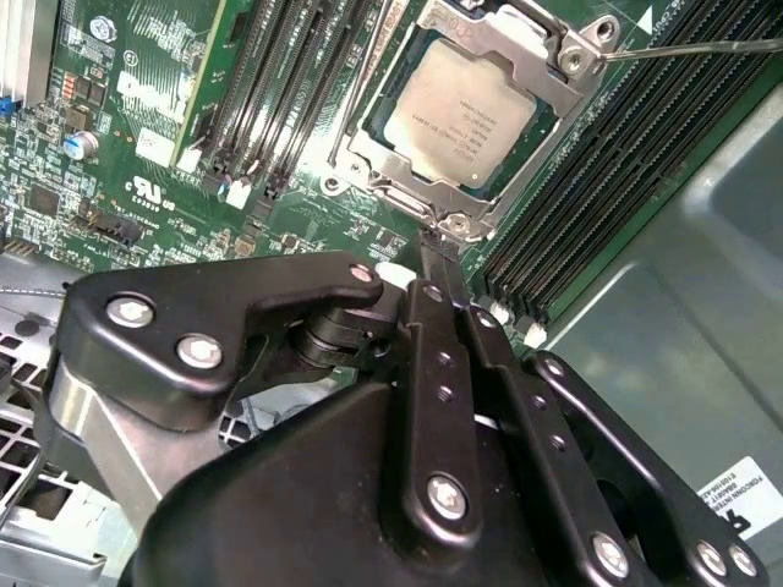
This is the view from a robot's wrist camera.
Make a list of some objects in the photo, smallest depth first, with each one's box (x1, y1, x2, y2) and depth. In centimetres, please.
- metal CPU socket bracket: [336, 0, 620, 242], 16.0 cm
- black RAM slot: [483, 0, 781, 311], 17.1 cm
- silver cylindrical capacitor: [62, 132, 99, 161], 17.8 cm
- green computer motherboard: [0, 0, 783, 322], 18.2 cm

